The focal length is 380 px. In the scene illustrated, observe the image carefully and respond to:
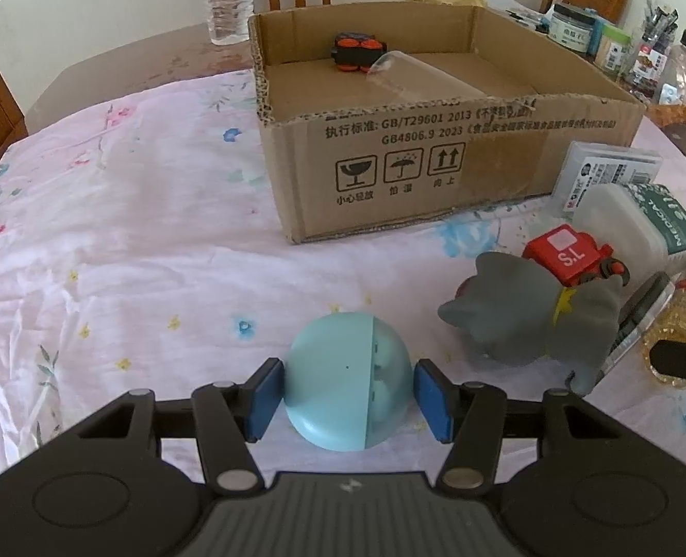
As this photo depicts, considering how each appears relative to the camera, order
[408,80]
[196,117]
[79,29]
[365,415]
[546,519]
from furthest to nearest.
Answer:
[79,29] → [196,117] → [408,80] → [365,415] → [546,519]

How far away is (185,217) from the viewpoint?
0.22 meters

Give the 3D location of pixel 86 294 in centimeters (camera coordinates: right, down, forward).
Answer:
(-14.6, 0.9, 18.2)

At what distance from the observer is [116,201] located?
0.23 meters

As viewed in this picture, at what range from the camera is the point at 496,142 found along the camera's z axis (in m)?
0.18

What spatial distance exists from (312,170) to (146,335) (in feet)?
0.37

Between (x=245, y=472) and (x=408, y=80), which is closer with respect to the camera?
(x=245, y=472)

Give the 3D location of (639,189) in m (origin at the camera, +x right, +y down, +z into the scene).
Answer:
(0.183, -0.055, 0.180)

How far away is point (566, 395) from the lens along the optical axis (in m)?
0.09

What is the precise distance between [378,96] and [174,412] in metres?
0.28

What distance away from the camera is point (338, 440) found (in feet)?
0.42

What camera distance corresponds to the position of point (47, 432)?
0.440 feet

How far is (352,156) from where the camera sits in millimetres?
168

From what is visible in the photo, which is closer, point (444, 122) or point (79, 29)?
point (444, 122)

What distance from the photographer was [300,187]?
17.4 centimetres

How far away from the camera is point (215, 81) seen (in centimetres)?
33.7

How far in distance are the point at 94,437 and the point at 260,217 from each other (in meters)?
0.17

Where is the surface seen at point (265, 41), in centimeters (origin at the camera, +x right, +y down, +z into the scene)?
(-7.6, -22.8, 31.5)

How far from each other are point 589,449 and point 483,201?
179 mm

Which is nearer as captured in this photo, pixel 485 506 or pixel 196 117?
pixel 485 506

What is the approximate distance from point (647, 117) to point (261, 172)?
0.45m

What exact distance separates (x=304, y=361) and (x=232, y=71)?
1.116 feet

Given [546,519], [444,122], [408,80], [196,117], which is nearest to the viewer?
[546,519]
